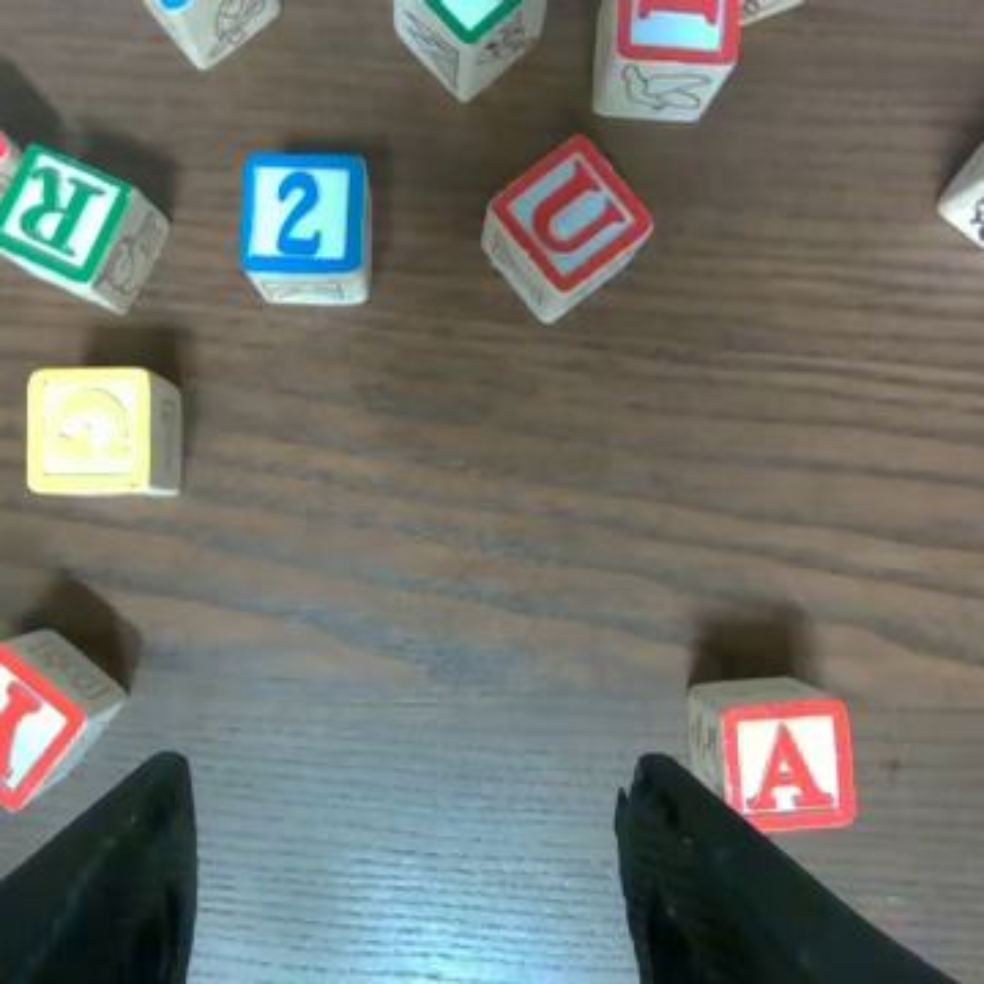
Query: Where should a robot be, right or left of the yellow cube at <105, 411>, to push it away from the side edge of the picture it's nearest?
Result: left
Query: If I push the blue-lettered block at <304, 189> from its right side, will it move toward the centre or away from the centre of the photo?
Result: away from the centre
Query: Trimming the picture strip by strip from its bottom, does the yellow cube at <105, 411> survive longer than the blue-lettered block at <304, 189>?
Result: no
Query: If x increases rightward in the image, is the image x of the yellow cube at <105, 411> minus the image x of the blue-lettered block at <304, 189> negative or positive?
Result: negative
